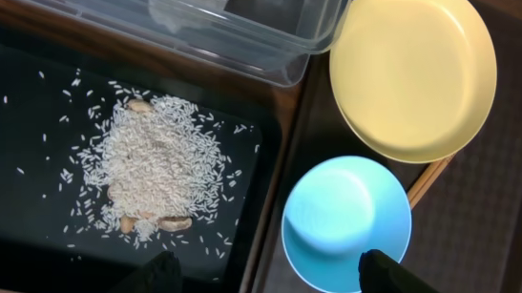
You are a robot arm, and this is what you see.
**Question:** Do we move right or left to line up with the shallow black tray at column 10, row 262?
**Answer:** left

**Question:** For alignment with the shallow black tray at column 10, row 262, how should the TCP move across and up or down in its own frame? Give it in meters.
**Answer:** left by 0.214 m / down by 0.119 m

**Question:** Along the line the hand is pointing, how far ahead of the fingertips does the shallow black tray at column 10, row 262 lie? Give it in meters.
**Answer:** 0.120 m

